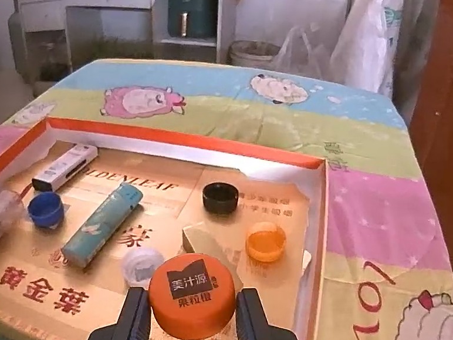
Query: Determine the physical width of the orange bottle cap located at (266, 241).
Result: Approx. 0.029 metres.
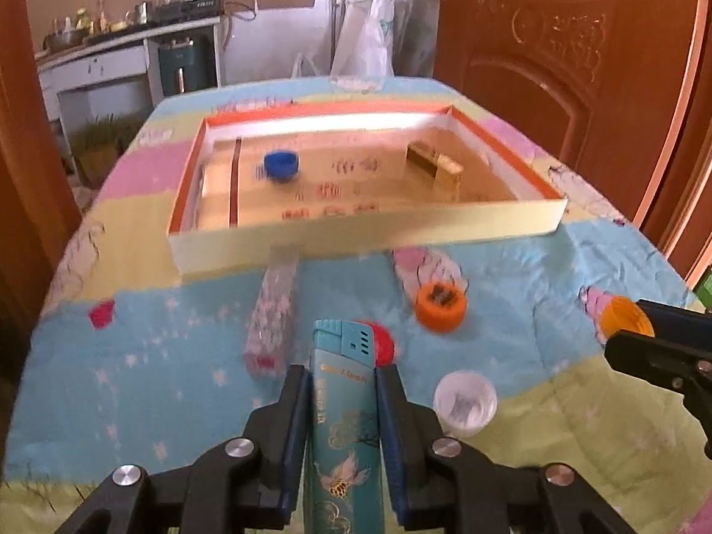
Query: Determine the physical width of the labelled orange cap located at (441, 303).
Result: Approx. 0.030 metres.
